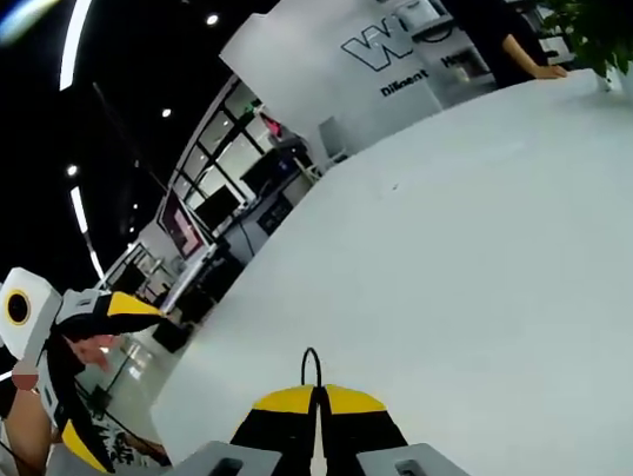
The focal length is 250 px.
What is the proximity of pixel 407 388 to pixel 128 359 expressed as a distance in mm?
5544

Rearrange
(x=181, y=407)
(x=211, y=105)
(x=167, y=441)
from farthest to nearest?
(x=211, y=105) → (x=181, y=407) → (x=167, y=441)

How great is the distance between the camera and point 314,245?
0.50 metres

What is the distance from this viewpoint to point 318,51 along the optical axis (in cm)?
195.2

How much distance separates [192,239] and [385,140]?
83.4cm

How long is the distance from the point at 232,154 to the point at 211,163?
1.714ft

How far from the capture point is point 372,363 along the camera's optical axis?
19.1 centimetres

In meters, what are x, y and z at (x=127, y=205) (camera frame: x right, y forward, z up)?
(-3.623, 3.768, 0.730)

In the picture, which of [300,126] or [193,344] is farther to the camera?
[300,126]

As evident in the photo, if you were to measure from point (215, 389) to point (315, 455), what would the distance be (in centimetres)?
23.0

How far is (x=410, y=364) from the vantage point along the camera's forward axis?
166 mm

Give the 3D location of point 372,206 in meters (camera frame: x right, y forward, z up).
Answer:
(0.107, 0.471, 0.061)

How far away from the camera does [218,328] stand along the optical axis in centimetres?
49.4

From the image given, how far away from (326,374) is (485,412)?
152mm

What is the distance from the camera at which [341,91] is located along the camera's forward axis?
7.041 ft

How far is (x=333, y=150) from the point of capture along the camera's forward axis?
7.641 ft

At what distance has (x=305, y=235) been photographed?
601mm

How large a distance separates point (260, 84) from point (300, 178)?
3.853 feet

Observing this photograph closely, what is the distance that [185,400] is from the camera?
0.33 metres

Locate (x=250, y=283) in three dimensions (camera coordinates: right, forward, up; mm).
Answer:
(-163, 586, -109)

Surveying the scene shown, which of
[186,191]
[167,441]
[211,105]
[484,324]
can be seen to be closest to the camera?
[484,324]

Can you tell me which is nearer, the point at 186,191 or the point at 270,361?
the point at 270,361

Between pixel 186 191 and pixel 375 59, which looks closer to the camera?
pixel 375 59
